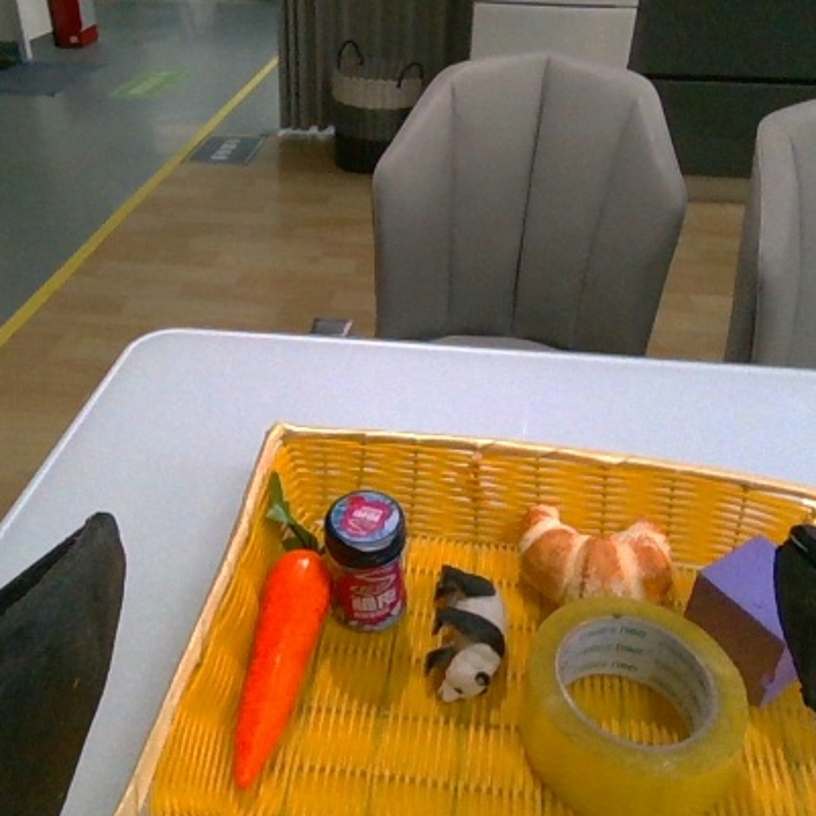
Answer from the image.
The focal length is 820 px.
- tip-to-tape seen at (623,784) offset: Right: 0.111 m / down: 0.284 m / forward: 0.154 m.
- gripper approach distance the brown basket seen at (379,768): 0.186 m.
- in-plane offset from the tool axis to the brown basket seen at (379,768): Left: 0.002 m / down: 0.319 m.
